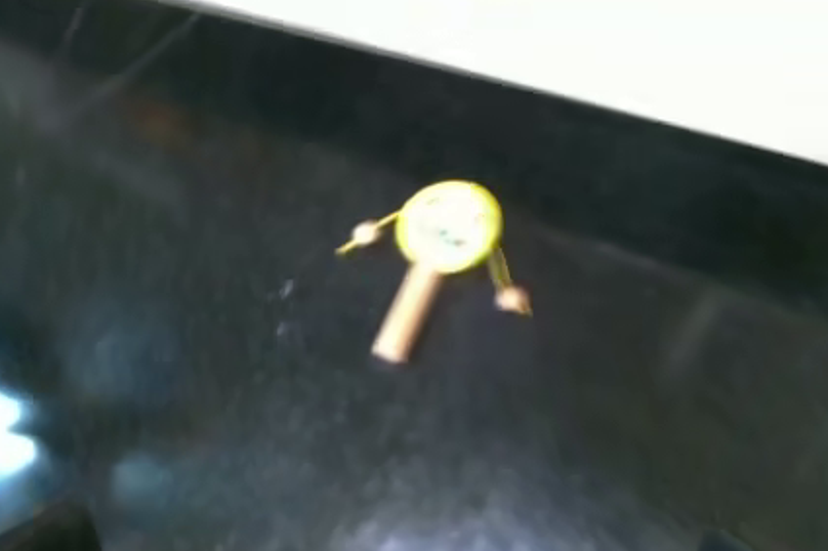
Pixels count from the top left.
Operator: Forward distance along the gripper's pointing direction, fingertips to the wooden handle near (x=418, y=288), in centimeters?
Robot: 24
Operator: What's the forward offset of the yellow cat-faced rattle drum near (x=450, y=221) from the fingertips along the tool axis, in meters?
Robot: 0.26
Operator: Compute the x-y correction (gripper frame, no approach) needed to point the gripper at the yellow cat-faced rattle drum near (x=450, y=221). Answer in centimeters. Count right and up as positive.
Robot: 2, -4
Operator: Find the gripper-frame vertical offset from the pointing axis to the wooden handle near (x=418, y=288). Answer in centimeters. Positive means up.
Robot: -7
